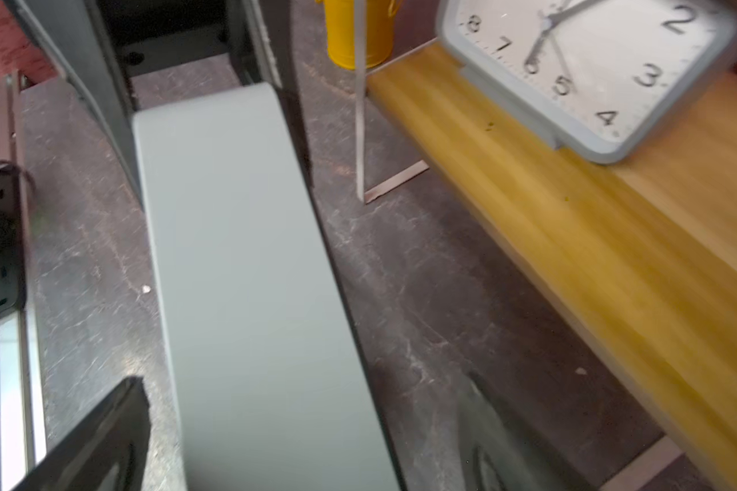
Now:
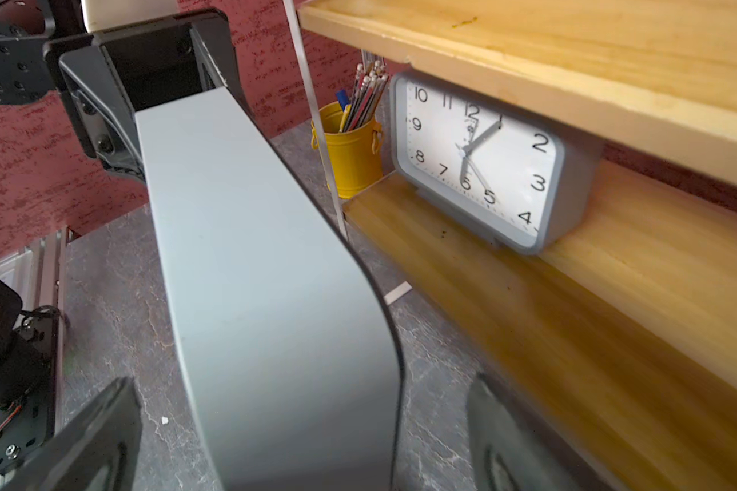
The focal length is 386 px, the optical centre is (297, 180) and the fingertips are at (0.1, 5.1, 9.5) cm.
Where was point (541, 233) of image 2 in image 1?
[630, 140]
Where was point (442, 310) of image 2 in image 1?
[481, 216]
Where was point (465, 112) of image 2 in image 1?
out of view
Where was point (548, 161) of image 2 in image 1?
[681, 46]
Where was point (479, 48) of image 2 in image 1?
out of view
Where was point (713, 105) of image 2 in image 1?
out of view
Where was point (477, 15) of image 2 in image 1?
out of view
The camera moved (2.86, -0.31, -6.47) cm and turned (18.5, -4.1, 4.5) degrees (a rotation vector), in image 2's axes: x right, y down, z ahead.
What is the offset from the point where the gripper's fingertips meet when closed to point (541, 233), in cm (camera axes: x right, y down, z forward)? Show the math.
In image 1: (630, 140)
Lens distortion: small
Corrected for the turn = (630, 140) rotated by (-18.5, 4.1, -4.5) degrees = (685, 238)
Parallax in x = 685 − 541 = 144 px
Pixels from centre = 685 − 297 = 388 px
Depth = (focal length × move right − pixels from centre × move ahead) / parallax = (386 × 2.86 − 388 × (-6.47)) / 144 = (1103.96 − (-2510.36)) / 144 = 3614.32 / 144 = 25.1 cm
Right of the camera ≈ 15.9 cm
Down from the camera ≈ 3.2 cm
From the fingertips = (right, down, depth) − fingertips = (15.9, 3.2, 25.1) − (0.1, 5.1, 9.5) = (15.8, -1.9, 15.6) cm
If I closed now, would that point be between the fingertips? no
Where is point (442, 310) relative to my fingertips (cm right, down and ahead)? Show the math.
In image 1: (481, 216)
Lens distortion: small
Corrected for the turn = (481, 216) rotated by (-18.5, 4.1, -4.5) degrees = (542, 336)
Parallax in x = 542 − 442 = 100 px
Pixels from centre = 542 − 297 = 245 px
Depth = (focal length × move right − pixels from centre × move ahead) / parallax = (386 × 2.86 − 245 × (-6.47)) / 100 = (1103.96 − (-1585.15)) / 100 = 2689.11 / 100 = 26.9 cm
Right of the camera ≈ 10.1 cm
Down from the camera ≈ 8.4 cm
From the fingertips = (right, down, depth) − fingertips = (10.1, 8.4, 26.9) − (0.1, 5.1, 9.5) = (10.0, 3.3, 17.4) cm
If I closed now, would that point be between the fingertips? no
